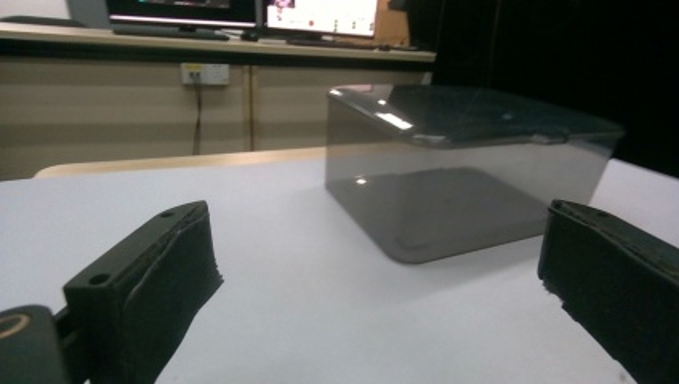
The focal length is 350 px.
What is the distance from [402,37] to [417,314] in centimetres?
205.8

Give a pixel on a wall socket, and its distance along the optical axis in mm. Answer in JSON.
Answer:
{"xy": [204, 74], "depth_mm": 1302}

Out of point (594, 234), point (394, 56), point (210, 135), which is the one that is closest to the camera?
point (594, 234)

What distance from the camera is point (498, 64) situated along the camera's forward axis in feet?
4.562

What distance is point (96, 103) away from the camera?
3.978ft

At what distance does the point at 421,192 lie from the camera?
9.39 inches

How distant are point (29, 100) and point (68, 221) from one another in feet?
3.971

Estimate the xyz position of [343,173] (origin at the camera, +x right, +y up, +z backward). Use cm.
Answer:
(0.3, 1.8, -33.1)

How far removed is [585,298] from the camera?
78mm

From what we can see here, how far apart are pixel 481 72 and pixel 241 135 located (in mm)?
1045

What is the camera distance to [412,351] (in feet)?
0.641

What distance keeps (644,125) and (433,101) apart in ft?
3.774

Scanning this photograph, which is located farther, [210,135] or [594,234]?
[210,135]

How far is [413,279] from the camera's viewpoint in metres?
0.251

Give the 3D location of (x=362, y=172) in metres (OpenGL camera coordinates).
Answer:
(0.019, 0.017, -0.295)

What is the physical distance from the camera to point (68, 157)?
1247mm

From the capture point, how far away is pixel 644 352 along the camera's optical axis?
6.5 cm

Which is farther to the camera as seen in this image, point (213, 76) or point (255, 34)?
point (255, 34)
